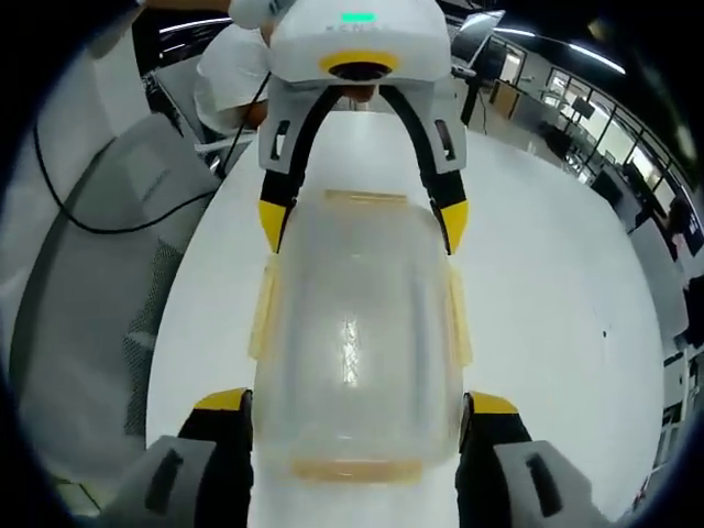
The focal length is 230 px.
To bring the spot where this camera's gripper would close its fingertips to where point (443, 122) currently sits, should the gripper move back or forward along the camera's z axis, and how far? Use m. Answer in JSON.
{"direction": "back", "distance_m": 0.025}

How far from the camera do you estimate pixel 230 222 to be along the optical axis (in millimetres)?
246

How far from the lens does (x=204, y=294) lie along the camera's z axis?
0.200 metres

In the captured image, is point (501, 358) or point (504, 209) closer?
point (501, 358)

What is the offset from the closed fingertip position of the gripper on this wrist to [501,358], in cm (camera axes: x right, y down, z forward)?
(13.0, 2.0, 5.4)

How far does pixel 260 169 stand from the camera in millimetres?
298

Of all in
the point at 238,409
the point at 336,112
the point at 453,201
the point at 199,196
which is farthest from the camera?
the point at 336,112

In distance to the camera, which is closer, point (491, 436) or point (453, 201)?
point (491, 436)

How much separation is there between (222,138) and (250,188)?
1.609ft

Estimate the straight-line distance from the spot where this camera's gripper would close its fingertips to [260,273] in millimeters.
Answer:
148

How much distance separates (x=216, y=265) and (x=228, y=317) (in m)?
0.064

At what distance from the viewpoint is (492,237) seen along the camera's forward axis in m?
0.253

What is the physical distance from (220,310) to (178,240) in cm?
14.0

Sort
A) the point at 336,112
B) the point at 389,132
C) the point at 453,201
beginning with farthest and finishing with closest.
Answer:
the point at 336,112 → the point at 389,132 → the point at 453,201

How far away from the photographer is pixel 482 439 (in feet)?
0.198

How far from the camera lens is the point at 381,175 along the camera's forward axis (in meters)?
0.295

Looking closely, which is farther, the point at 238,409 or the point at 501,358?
the point at 501,358

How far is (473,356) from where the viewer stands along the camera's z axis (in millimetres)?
182

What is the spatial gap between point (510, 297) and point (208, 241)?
350mm

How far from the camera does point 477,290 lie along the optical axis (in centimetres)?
21.5

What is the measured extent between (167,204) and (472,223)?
398 mm

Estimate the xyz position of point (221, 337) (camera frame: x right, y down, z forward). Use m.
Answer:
(-0.119, 0.052, 0.182)

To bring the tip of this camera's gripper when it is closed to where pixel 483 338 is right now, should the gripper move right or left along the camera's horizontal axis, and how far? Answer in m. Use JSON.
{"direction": "right", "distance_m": 0.112}

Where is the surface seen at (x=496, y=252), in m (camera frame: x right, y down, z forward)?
(0.173, -0.034, 0.242)

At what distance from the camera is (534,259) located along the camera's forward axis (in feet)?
0.795

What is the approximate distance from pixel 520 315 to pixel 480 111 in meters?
4.239

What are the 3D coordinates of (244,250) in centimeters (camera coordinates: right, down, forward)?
(-11.6, -3.2, 22.7)
